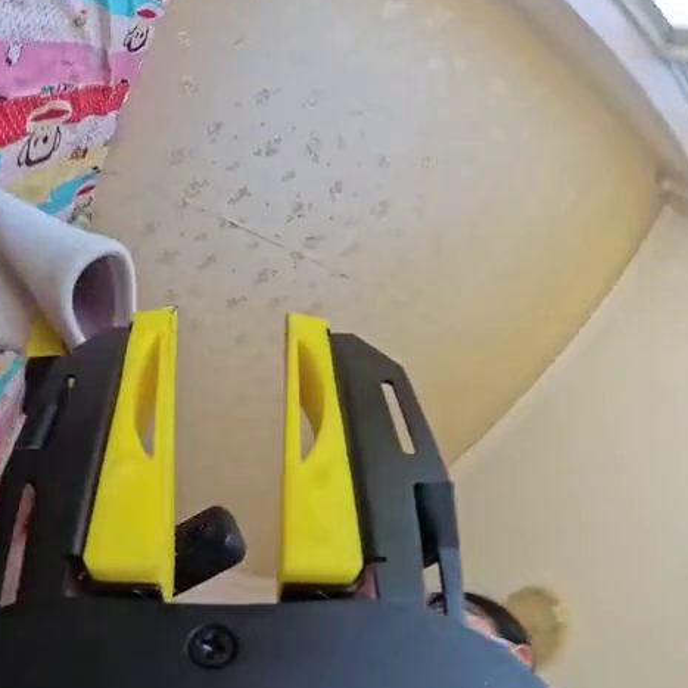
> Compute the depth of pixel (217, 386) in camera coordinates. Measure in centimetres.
About 183 cm
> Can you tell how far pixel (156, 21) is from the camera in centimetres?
About 95 cm
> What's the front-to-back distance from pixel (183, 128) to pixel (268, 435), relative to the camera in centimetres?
About 85 cm
